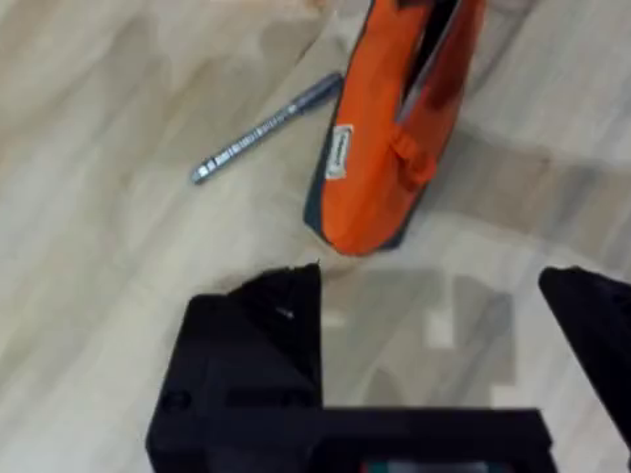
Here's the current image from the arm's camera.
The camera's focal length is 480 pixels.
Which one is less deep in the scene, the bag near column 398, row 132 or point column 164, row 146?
The bag near column 398, row 132 is closer to the camera.
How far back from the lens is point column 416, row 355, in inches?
Approximately 13.7 in.
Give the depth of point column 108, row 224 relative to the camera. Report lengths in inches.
Depth: 14.4 in.
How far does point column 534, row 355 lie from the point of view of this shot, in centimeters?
It's about 34.6 cm away.
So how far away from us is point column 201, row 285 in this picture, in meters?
Roughly 0.357 m from the viewpoint.
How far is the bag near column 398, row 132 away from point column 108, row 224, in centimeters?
Straight line: 23.0 cm.
